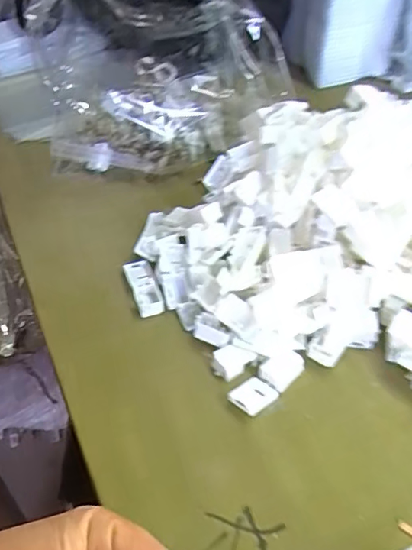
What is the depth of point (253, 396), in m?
0.316
